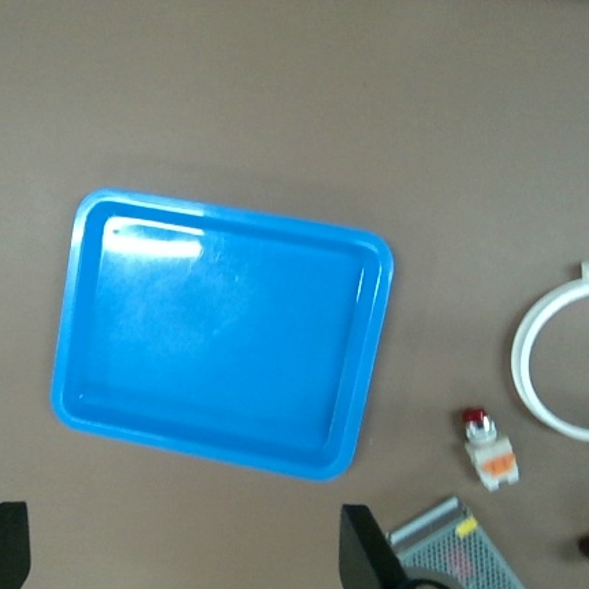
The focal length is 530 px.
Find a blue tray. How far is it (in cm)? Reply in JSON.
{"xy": [220, 335], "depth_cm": 57.9}
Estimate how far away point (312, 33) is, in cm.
53.5
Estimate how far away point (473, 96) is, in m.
0.527
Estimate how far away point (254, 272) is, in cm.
56.8
